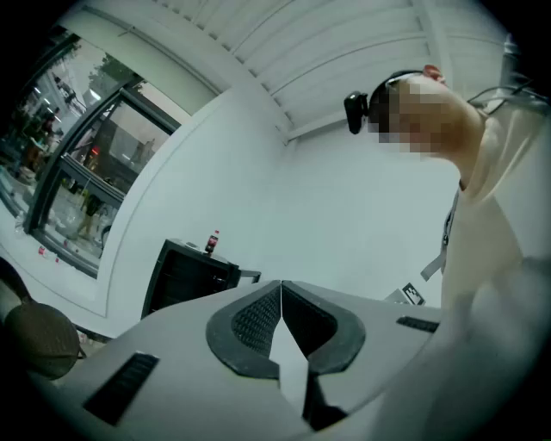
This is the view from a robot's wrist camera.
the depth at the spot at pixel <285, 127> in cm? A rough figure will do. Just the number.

153

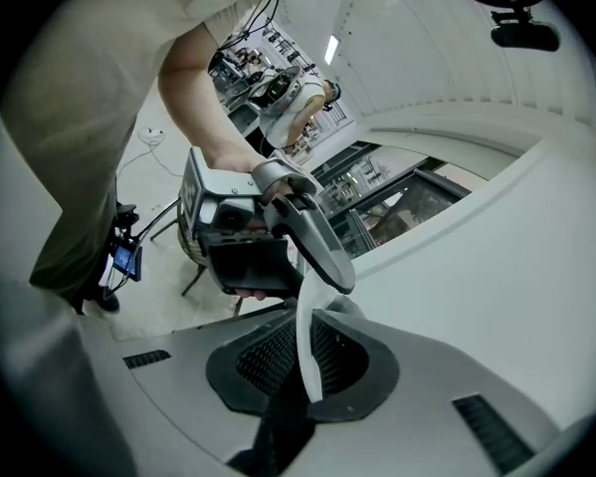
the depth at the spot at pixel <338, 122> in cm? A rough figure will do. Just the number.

369

